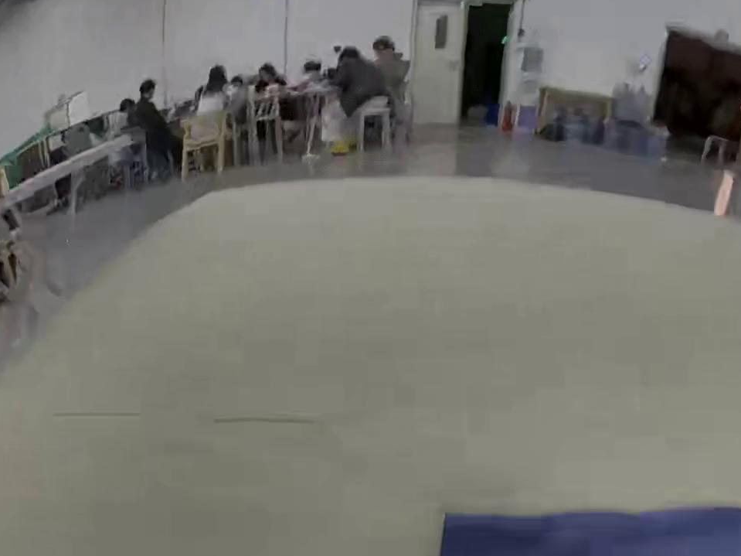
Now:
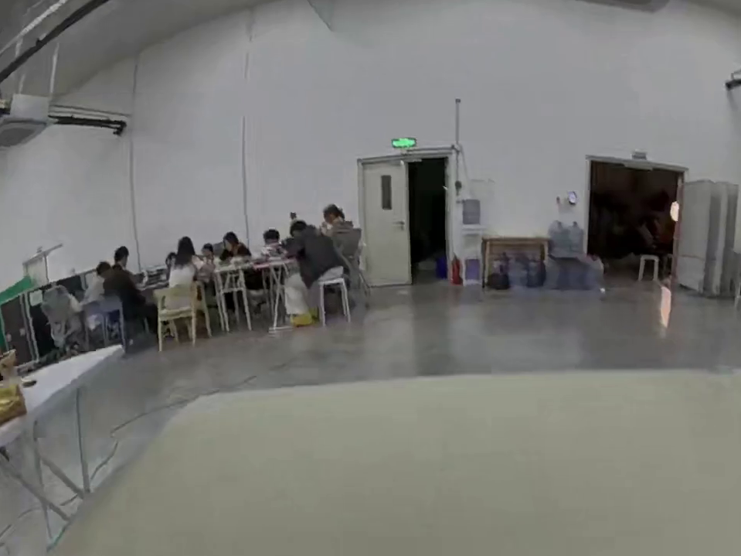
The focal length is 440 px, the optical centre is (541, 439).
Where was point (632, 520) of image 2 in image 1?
[730, 349]
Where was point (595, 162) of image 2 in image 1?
[673, 32]
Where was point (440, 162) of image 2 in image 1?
[503, 10]
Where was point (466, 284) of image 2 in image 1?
[517, 131]
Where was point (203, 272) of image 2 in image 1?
[235, 99]
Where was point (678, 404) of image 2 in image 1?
out of view
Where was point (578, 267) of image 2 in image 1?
[640, 132]
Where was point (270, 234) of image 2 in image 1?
[311, 65]
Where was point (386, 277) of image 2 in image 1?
[432, 116]
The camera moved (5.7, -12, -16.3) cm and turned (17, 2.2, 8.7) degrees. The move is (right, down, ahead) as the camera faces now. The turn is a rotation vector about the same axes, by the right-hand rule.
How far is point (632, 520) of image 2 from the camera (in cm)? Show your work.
In image 1: (730, 349)
Lens distortion: too large to triangulate
Depth: about 68.5 cm
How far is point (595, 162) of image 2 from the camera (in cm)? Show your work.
In image 1: (673, 32)
Lens distortion: too large to triangulate
Depth: about 619.7 cm
